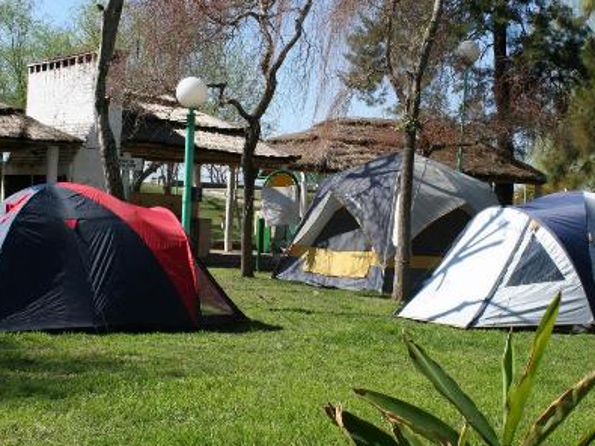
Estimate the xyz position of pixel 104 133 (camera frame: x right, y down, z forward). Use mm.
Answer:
(-2788, -1297, 14422)

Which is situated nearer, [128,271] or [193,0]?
[128,271]

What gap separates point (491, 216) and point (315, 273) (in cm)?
516

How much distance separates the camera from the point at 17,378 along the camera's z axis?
6.98 metres

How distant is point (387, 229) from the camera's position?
1564cm

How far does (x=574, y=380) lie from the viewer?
25.7 feet

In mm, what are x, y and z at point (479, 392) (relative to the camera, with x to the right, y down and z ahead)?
(1298, 1207, 7027)

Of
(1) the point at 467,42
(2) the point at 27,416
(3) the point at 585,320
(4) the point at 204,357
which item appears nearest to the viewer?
(2) the point at 27,416

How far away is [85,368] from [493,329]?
5.22 m

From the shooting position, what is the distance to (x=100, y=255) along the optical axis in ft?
30.8

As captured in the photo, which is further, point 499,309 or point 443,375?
point 499,309

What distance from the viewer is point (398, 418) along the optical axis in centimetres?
277

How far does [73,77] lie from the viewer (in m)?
22.1

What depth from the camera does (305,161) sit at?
22831 mm

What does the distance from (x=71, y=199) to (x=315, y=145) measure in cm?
1396

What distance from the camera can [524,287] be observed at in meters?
11.2

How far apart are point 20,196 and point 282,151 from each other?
14.3 metres

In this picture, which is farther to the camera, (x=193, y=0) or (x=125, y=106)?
(x=125, y=106)

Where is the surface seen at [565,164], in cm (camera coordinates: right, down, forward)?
(703, -152, 2581)

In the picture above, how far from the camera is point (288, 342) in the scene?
30.1 feet

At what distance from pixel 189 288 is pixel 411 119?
4.96m

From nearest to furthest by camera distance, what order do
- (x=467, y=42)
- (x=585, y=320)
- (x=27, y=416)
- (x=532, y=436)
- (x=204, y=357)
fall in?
(x=532, y=436) < (x=27, y=416) < (x=204, y=357) < (x=585, y=320) < (x=467, y=42)

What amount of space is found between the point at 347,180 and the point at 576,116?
9.97 m
